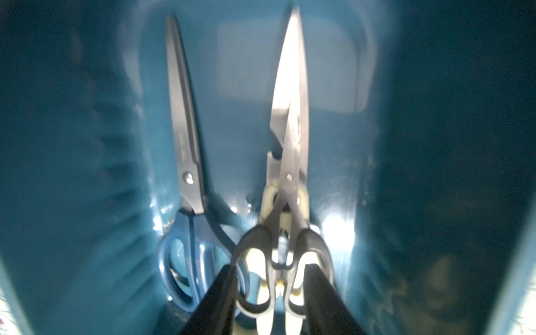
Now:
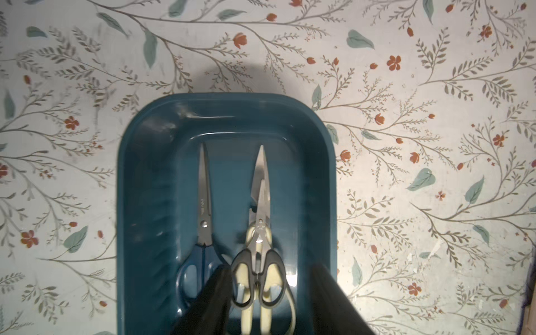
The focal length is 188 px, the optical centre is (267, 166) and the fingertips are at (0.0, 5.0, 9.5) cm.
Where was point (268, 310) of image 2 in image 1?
[298, 318]
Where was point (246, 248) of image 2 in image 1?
[263, 224]
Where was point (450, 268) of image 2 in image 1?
out of view
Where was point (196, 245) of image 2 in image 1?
[180, 211]
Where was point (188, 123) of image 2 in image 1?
out of view
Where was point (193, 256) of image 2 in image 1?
[176, 228]
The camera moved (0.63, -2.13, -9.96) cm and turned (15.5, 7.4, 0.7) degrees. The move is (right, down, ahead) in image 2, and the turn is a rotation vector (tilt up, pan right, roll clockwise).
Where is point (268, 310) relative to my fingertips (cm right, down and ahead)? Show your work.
Match in image 1: (298, 318)
Lens distortion: small
Corrected for the turn = (298, 318) rotated by (-15.5, -7.4, -0.7) degrees = (282, 424)
Parallax in y = 424 − 310 = 114 px
Pixels from centre = 424 − 166 = 258 px
Depth = (focal length × move down − pixels from centre × move ahead) ÷ parallax = (188 × (-2.13) − 258 × (-9.96)) ÷ 114 = (-400.44 − (-2569.68)) ÷ 114 = 2169.24 ÷ 114 = 19.0 cm
Right of the camera ≈ 0.1 cm
Down from the camera ≈ 13.6 cm
From the fingertips = (right, down, depth) − fingertips = (0.1, 13.6, 19.0) − (0.0, 5.0, 9.5) = (0.1, 8.6, 9.5) cm
Is that point where the fingertips would close? no
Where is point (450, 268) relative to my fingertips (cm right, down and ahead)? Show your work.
Match in image 1: out of view, so can't triangulate
Estimated depth ≈ 20.9 cm
Right of the camera ≈ 20.5 cm
Down from the camera ≈ 10.7 cm
From the fingertips = (right, down, depth) − fingertips = (20.5, 10.7, 20.9) − (0.0, 5.0, 9.5) = (20.5, 5.7, 11.4) cm
Is that point where the fingertips would close? no
